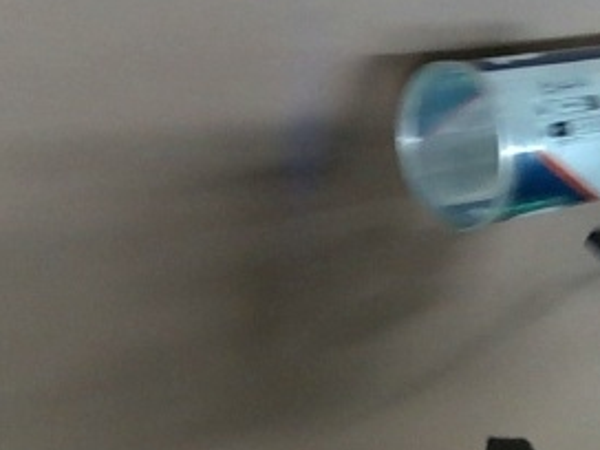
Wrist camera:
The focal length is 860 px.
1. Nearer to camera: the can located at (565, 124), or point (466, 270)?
Comparing how far the can located at (565, 124) and point (466, 270) are from the camera, the nearer is the can located at (565, 124).
